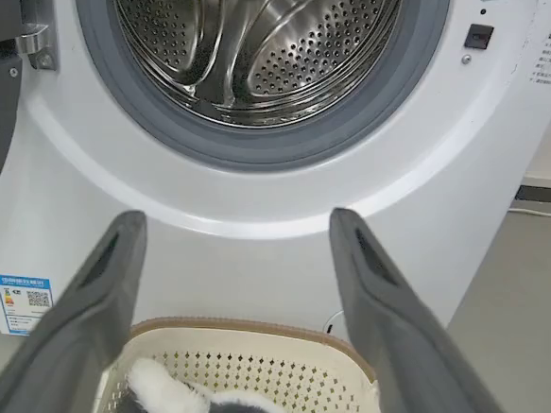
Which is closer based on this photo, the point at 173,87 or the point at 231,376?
the point at 173,87

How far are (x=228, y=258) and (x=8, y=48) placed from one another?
12.22 inches

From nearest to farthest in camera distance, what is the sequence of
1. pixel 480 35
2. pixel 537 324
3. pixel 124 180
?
1. pixel 480 35
2. pixel 124 180
3. pixel 537 324

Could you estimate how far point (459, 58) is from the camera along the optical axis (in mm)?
445

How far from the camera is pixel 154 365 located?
47.5cm

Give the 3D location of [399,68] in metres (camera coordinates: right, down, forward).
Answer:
(0.119, -0.133, 0.449)

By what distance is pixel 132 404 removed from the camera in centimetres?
47.1

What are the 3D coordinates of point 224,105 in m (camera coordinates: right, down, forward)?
(-0.057, -0.111, 0.507)

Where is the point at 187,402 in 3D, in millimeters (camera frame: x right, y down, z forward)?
(-88, 197, 461)

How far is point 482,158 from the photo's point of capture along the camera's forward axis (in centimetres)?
48.6

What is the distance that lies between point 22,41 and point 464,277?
0.543 metres

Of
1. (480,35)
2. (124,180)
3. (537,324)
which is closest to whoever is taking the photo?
(480,35)

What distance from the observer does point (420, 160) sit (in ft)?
1.649

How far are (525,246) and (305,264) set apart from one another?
0.689 metres

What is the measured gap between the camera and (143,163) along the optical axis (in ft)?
1.614

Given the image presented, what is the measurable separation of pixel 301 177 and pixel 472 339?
46.7 centimetres

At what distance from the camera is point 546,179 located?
1150 millimetres

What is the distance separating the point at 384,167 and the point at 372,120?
0.058 meters

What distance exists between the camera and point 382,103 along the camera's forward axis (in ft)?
1.532

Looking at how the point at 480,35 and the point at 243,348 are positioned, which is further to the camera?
the point at 243,348

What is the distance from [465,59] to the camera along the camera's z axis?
446 millimetres

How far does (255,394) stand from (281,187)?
224mm

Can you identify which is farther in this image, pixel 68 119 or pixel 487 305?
pixel 487 305
